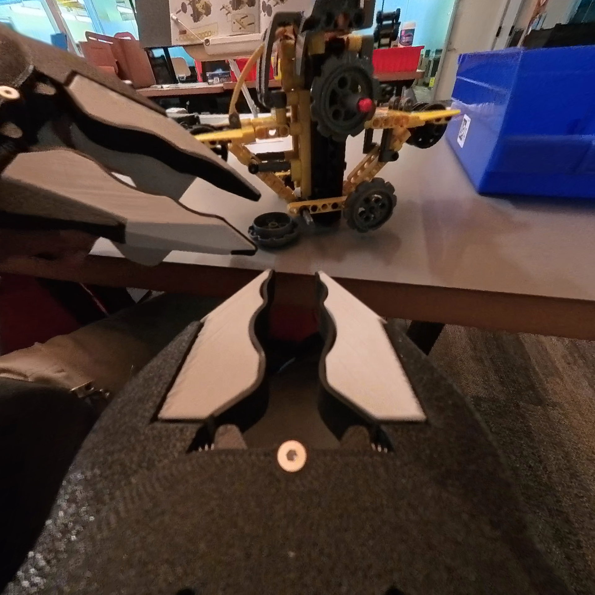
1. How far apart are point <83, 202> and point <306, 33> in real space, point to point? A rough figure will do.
13 centimeters.
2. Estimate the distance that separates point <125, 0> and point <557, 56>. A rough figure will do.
689 centimeters.
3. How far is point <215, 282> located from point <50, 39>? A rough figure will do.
675 centimeters.
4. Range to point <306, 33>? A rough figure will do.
12 centimeters.
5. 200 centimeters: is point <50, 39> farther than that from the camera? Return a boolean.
True
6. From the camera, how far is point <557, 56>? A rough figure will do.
34 centimeters.
